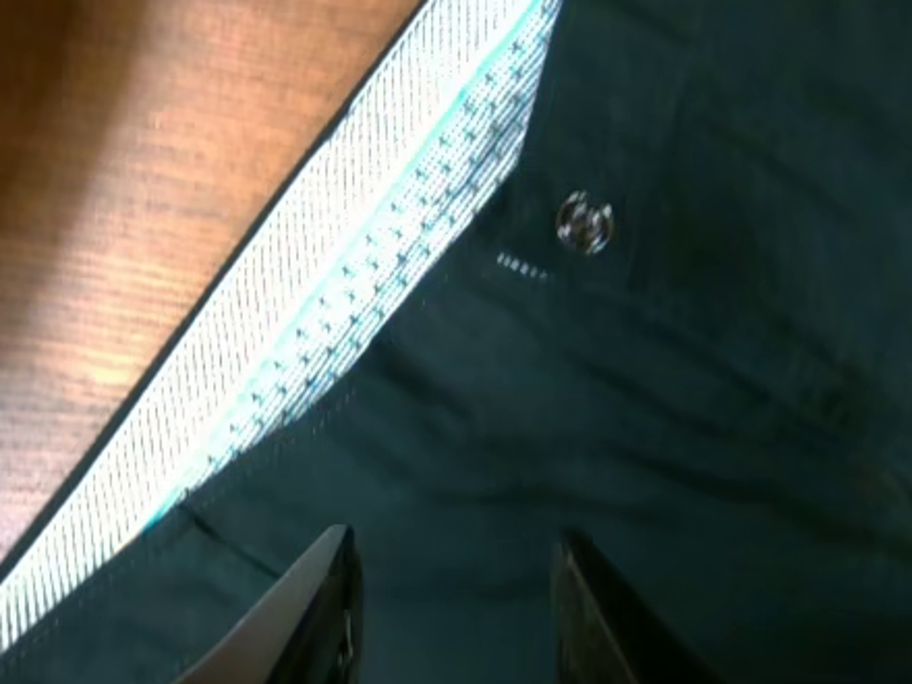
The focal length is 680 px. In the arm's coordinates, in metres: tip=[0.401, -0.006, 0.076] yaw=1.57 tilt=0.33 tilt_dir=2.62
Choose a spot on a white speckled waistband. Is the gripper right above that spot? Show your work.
White speckled waistband: at (359, 299)
Spot straight below the gripper: (402, 389)
Error right in the picture: about -0.011 m
Error up in the picture: about 0.024 m
Picture right, in the arm's axes = (cos(yaw), sin(yaw)) = (cos(1.57), sin(1.57)) = (0.001, 1.000)
Picture up, in the arm's axes = (-sin(yaw), cos(yaw)) = (-1.000, 0.001)
Move = error right * picture right + error up * picture up = -0.011 * (0.001, 1.000) + 0.024 * (-1.000, 0.001) = (-0.024, -0.011) m
New position = tip + move = (0.401, -0.006) + (-0.024, -0.011) = (0.377, -0.017) m
Length of the move = sqrt((-0.024)^2 + (-0.011)^2) = 0.026 m
Lined up (within 0.02 m)? 0.026 >= 0.02, so no
